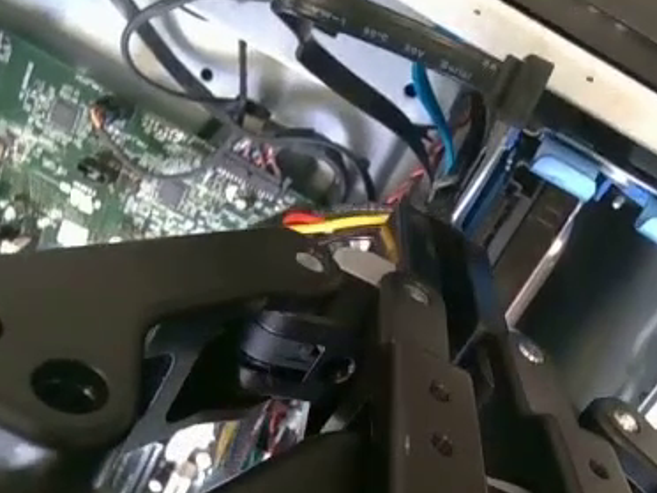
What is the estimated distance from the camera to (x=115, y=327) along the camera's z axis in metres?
0.082

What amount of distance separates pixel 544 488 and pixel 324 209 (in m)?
0.251

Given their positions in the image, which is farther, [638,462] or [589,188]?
[589,188]

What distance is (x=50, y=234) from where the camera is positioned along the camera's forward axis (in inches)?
14.25

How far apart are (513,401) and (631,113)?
81 mm

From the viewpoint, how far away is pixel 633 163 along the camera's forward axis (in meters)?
0.164

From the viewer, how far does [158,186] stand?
0.342m

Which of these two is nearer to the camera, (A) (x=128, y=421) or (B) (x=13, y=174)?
(A) (x=128, y=421)

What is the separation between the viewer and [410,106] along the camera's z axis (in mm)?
227

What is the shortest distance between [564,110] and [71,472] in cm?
13.8

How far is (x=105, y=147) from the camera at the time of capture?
343mm

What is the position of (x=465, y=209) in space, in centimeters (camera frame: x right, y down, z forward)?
(3.7, -1.0, 18.6)

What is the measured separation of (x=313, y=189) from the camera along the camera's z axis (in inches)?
13.09

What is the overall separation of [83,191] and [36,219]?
0.100 feet

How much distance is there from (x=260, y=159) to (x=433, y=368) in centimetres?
24.0

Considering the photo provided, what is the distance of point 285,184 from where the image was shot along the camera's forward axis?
12.85 inches

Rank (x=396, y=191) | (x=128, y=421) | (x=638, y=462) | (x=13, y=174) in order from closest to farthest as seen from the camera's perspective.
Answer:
1. (x=128, y=421)
2. (x=638, y=462)
3. (x=396, y=191)
4. (x=13, y=174)

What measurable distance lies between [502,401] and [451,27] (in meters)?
0.087

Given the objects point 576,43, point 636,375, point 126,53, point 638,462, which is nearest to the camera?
point 638,462

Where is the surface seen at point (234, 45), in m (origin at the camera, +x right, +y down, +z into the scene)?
(-0.042, -0.090, 0.327)

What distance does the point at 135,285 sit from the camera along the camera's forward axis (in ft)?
0.296

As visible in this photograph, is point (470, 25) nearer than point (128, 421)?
No

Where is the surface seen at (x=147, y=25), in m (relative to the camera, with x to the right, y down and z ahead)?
(-0.079, -0.098, 0.327)
